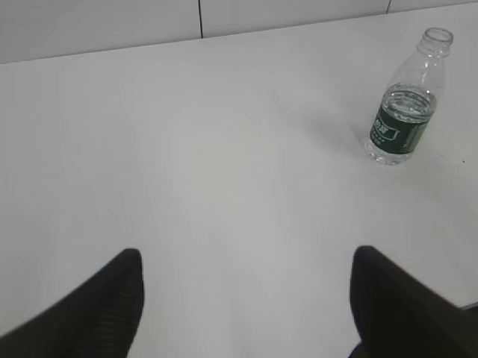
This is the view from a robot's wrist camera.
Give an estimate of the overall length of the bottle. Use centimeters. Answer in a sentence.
Along its longest axis, the bottle measures 17.2 cm.
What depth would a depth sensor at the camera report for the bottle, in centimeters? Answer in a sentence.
The bottle appears at a camera distance of 41.7 cm.
